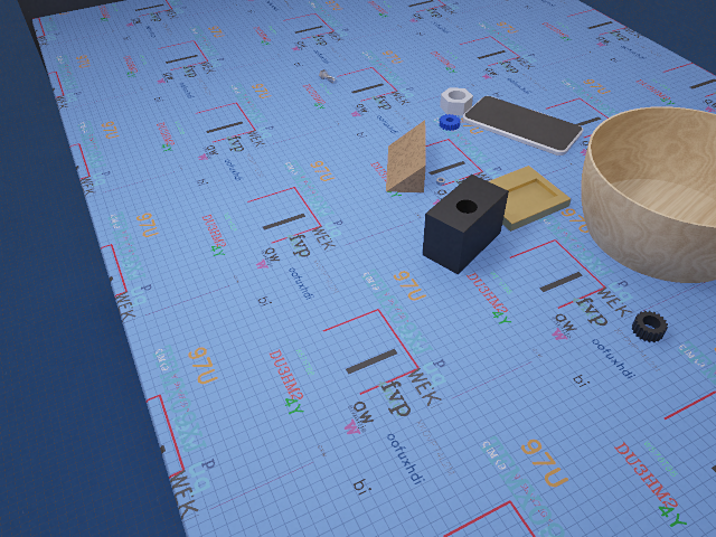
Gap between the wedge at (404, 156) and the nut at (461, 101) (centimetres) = 8.5
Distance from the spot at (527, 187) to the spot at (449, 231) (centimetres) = 17.4
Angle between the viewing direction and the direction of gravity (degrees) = 44
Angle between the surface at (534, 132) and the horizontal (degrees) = 0
